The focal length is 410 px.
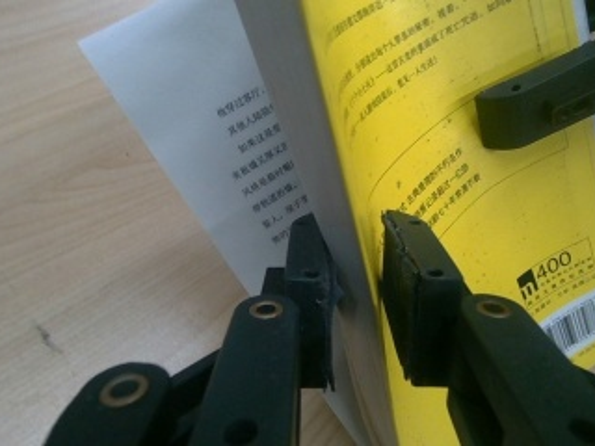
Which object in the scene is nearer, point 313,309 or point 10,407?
point 313,309

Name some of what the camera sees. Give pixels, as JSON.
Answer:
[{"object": "back cover", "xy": [478, 186]}, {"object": "barcode", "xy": [575, 320]}]

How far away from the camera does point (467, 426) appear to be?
0.224 ft

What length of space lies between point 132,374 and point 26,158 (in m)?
0.199

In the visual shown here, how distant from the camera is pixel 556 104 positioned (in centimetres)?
12.1

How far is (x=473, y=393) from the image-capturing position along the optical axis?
0.069m

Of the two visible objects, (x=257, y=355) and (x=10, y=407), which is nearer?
(x=257, y=355)

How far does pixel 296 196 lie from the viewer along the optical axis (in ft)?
0.494

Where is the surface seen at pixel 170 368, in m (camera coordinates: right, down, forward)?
(-0.055, 0.064, 0.178)

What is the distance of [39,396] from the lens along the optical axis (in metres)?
0.164

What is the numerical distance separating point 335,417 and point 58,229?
0.158 meters

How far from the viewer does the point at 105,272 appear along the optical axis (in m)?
0.193

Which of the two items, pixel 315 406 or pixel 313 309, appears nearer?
pixel 313 309

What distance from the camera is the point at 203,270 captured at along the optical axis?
0.666 ft

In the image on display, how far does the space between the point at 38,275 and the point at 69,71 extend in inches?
5.21

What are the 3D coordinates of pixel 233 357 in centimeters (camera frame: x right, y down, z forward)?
(-1.0, 2.0, 6.2)

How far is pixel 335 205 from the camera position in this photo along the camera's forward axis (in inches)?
3.36

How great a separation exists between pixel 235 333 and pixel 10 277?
0.166 metres
